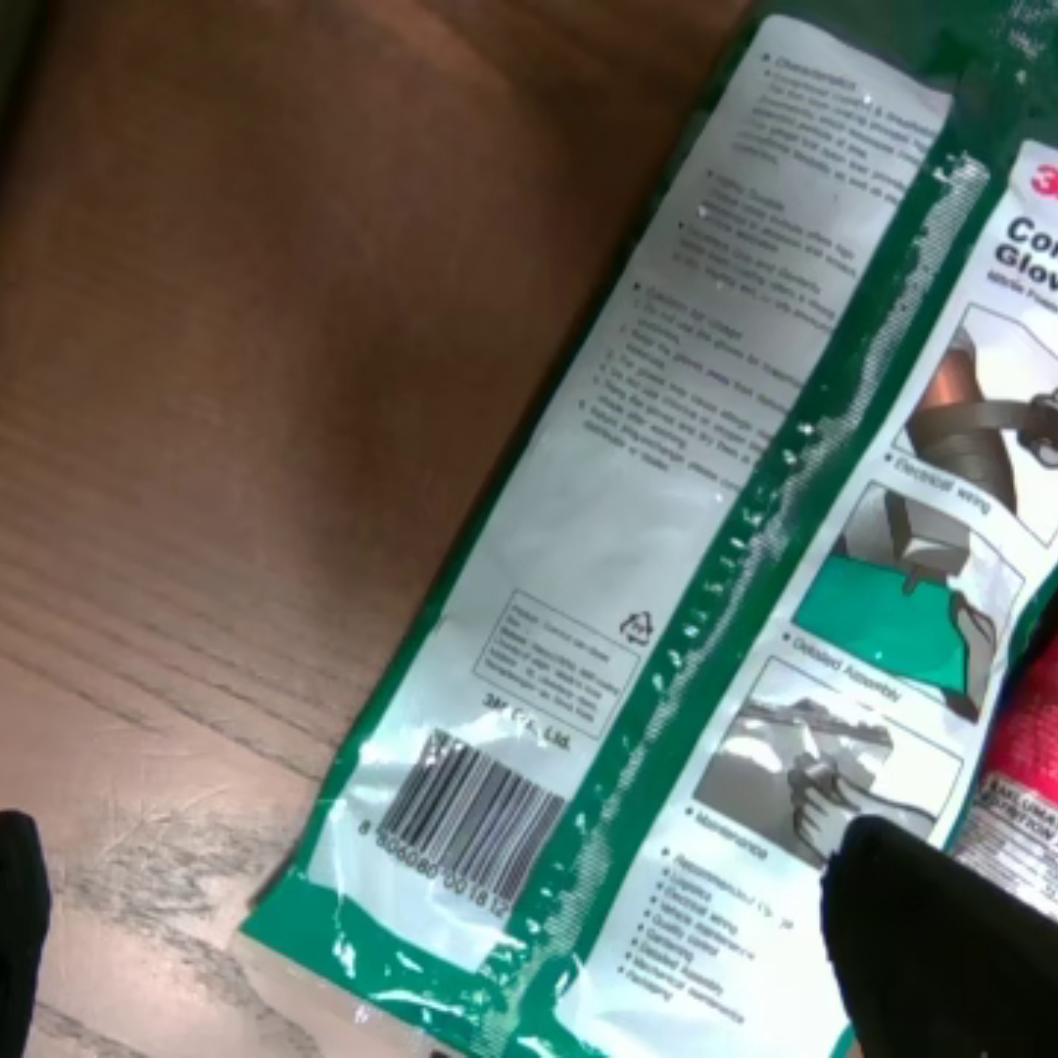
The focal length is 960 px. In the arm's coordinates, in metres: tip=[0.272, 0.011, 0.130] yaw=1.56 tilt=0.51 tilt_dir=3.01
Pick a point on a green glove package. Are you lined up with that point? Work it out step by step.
Green glove package: pixel (936, 265)
Going straight down, the gripper lands at: (380, 708)
Offset right in the picture ≈ 0.128 m
Offset up in the picture ≈ 0.104 m
Picture right, in the arm's axes = (cos(yaw), sin(yaw)) = (cos(1.56), sin(1.56)) = (0.011, 1.000)
Picture up, in the arm's axes = (-sin(yaw), cos(yaw)) = (-1.000, 0.011)
Move = offset right × picture right + offset up × picture up = 0.128 × (0.011, 1.000) + 0.104 × (-1.000, 0.011) = (-0.103, 0.129) m
Goal = tip + move = (0.272, 0.011) + (-0.103, 0.129) = (0.169, 0.140) m
Distance to move = √((-0.103)² + 0.129²) = 0.165 m
Lined up (within 0.02 m)? 0.165 ≥ 0.02, so no
